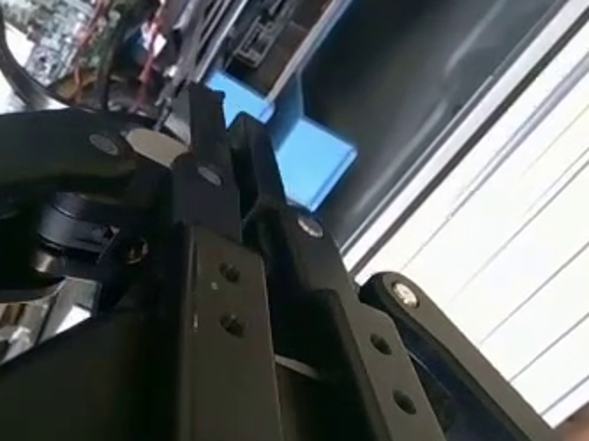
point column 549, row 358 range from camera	48.7cm
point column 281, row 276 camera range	11.7cm
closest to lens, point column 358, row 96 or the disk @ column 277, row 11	the disk @ column 277, row 11
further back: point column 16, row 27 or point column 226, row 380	point column 16, row 27
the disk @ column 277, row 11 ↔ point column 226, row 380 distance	14.1cm
